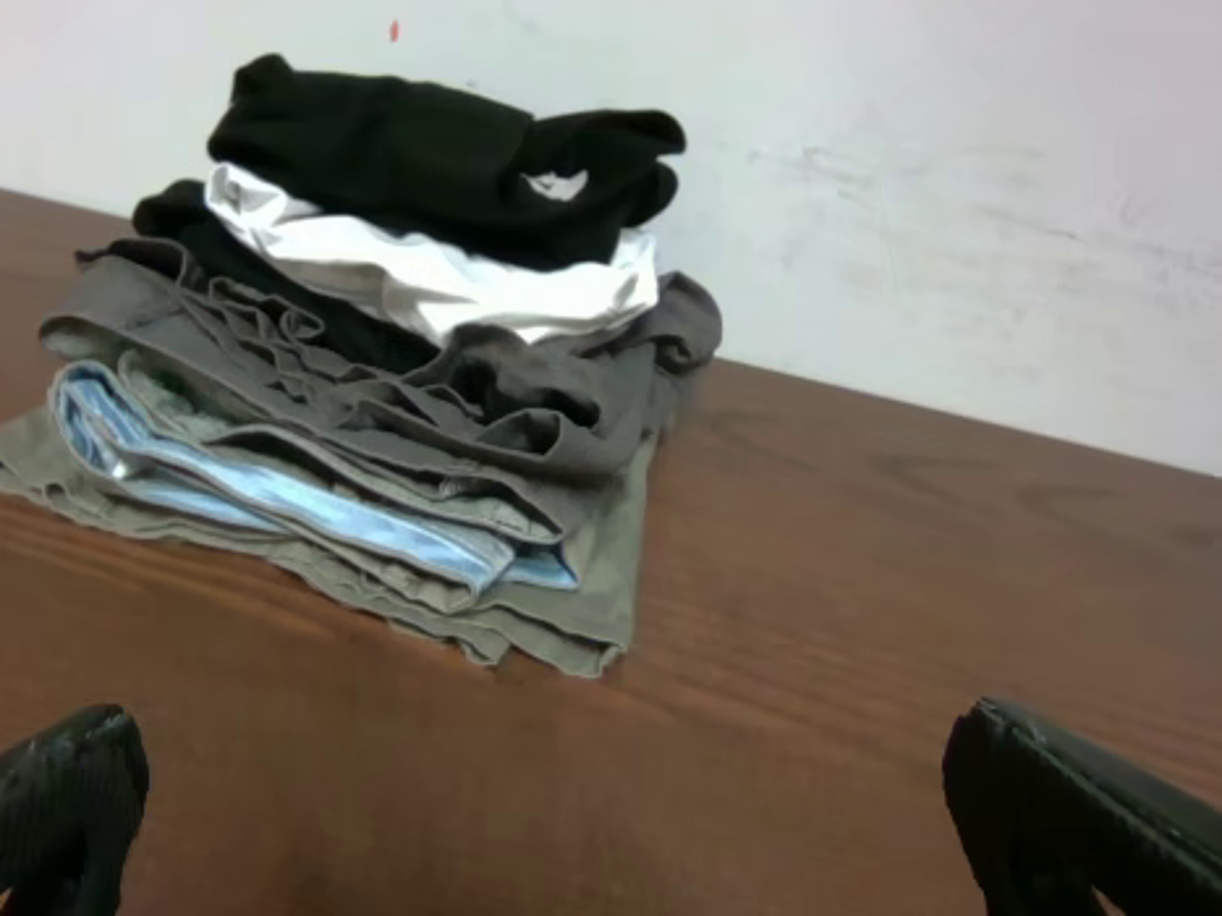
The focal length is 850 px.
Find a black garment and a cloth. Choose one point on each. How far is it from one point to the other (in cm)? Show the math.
Black garment: at (401, 153), depth ≈ 38.9 cm
Cloth: at (425, 286), depth ≈ 36.4 cm
Difference in the image plane ≈ 6.8 cm
Depth difference = 38.9 − 36.4 = 2.5 cm
Distance = √(difference in the image plane² + depth difference²) = √(6.8² + 2.5²) = 7.2 cm
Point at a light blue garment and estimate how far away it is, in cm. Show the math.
Position in the image: (210, 485)
Edge pixels: (53, 405), (491, 585)
Span in pixels = √((491 − 53)² + (585 − 405)²) = 474 px
True span ≈ 18.3 cm
Distance = focal length × true span / span in pixels = 850 × 18.3 / 474 = 32.8 cm
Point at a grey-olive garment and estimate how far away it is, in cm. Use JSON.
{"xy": [519, 420], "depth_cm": 32.4}
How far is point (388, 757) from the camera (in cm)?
28.4
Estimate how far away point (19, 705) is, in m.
0.273
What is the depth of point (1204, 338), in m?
0.571
